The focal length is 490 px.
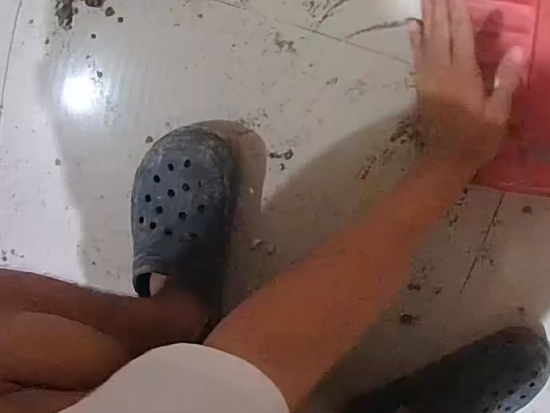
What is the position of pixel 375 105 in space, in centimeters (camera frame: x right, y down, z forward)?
(9.7, -9.8, 46.4)

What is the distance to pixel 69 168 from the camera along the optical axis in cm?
55.5

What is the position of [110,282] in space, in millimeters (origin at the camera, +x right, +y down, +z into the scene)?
(-210, 98, 592)

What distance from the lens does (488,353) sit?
507 mm

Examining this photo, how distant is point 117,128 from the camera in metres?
0.52

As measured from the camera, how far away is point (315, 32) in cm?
45.1

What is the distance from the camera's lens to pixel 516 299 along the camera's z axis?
503mm

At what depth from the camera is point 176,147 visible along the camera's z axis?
46.5cm

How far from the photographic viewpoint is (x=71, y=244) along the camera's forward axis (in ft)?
1.93

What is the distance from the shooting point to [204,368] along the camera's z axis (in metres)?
0.26

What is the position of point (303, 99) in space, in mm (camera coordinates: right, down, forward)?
(27, -104, 475)

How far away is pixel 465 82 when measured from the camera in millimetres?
384
